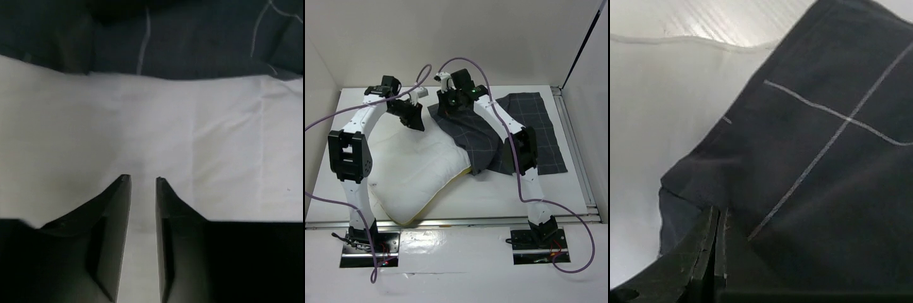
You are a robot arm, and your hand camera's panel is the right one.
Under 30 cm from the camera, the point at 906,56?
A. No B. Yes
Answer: B
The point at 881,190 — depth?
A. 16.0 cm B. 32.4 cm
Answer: A
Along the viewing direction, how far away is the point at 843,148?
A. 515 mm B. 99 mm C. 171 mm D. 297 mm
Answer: C
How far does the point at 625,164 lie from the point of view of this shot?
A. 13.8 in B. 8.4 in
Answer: B
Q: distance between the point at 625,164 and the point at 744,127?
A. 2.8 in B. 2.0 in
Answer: A
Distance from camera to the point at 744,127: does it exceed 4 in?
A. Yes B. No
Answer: A
